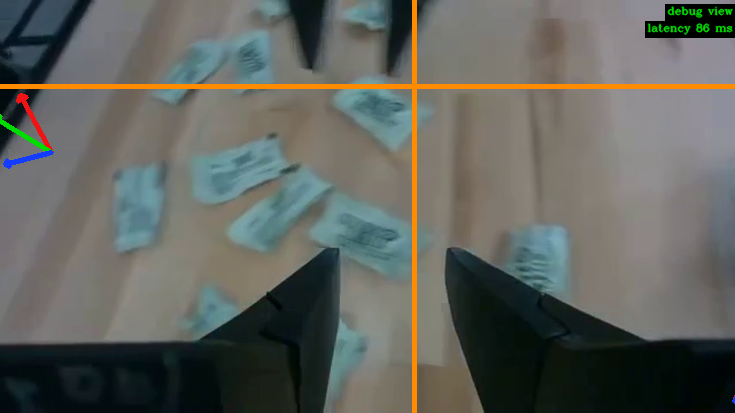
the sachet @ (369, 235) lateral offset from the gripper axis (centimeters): left 0.9
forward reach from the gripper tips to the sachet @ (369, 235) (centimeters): 8.0
